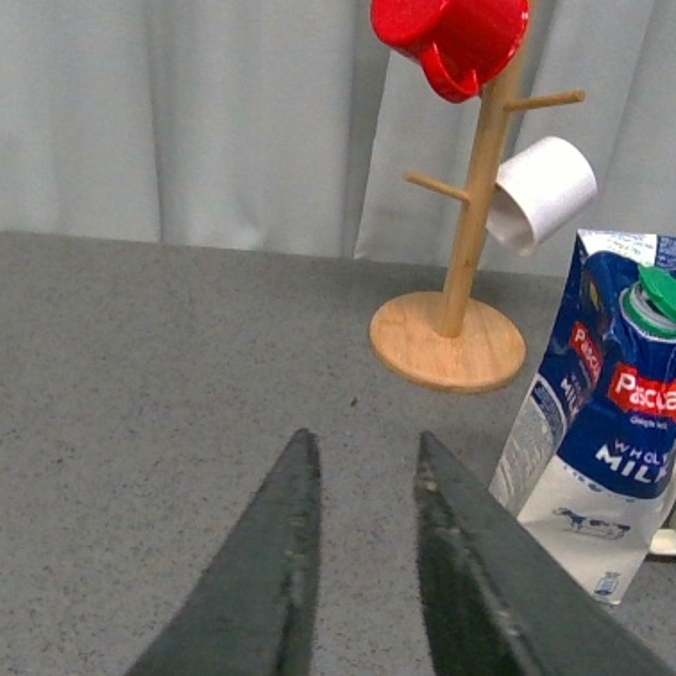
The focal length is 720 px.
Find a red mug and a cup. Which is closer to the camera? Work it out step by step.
Red mug: pixel (444, 9), depth ≈ 39.7 cm
Cup: pixel (548, 183), depth ≈ 51.9 cm
Comparison: 39.7 < 51.9
Answer: red mug
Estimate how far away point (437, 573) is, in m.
0.086
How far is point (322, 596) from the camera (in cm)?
39.8
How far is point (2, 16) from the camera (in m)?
0.620
